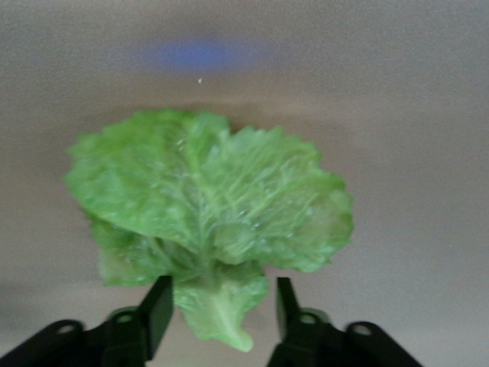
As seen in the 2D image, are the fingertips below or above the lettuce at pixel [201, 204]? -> below
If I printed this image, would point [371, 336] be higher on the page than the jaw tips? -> no
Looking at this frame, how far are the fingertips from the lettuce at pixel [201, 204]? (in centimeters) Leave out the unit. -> 7
